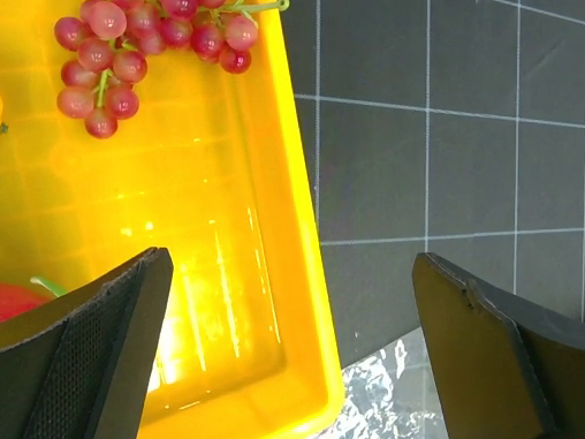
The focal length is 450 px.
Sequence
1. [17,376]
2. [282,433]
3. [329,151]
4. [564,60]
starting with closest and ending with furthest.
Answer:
[17,376] < [282,433] < [329,151] < [564,60]

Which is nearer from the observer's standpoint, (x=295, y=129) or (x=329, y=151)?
(x=295, y=129)

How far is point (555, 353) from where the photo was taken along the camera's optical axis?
0.224ft

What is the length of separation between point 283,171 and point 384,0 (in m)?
0.19

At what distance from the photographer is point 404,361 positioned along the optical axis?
37.7 centimetres

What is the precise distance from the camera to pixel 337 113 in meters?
0.34

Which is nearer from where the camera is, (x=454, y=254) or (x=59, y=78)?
(x=59, y=78)

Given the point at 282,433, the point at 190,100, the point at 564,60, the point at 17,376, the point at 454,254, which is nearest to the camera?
the point at 17,376

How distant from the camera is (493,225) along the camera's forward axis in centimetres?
41.2

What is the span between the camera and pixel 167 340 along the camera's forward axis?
0.965 feet

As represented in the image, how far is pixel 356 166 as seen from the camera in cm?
34.9

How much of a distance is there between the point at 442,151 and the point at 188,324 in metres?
0.25

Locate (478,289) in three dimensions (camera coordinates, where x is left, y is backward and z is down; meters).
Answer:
(-0.042, -0.102, 0.016)

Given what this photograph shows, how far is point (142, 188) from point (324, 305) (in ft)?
0.44

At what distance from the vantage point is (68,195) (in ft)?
0.87

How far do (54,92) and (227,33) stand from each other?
0.352 feet

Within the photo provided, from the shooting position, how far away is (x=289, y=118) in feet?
0.84

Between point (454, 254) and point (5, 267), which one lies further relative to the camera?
point (454, 254)

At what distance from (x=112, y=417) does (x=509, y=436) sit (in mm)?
85

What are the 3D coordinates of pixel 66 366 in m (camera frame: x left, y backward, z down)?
(0.042, -0.085, 0.027)

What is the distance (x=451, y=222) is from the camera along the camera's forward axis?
1.283 feet

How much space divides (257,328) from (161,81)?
0.580 ft

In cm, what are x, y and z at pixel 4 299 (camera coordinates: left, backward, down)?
(13.8, -21.8, 3.8)
